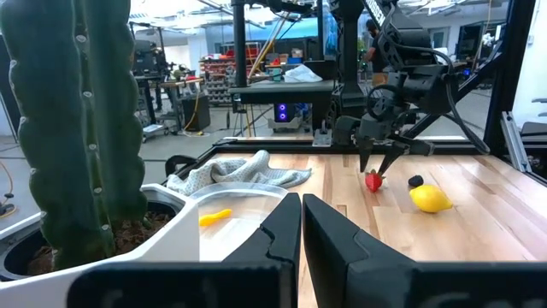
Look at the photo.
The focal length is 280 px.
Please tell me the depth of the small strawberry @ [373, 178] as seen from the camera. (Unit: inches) The distance between the lens and the small strawberry @ [373, 178] is 22.3 inches.
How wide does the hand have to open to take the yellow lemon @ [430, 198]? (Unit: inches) The yellow lemon @ [430, 198] is approximately 1.9 inches in width.
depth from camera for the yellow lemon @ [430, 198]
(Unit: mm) The camera is separated from the yellow lemon @ [430, 198] by 469 millimetres.
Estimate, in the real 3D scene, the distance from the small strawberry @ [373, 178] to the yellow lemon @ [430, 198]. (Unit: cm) The distance of the small strawberry @ [373, 178] from the yellow lemon @ [430, 198] is about 12.1 centimetres.
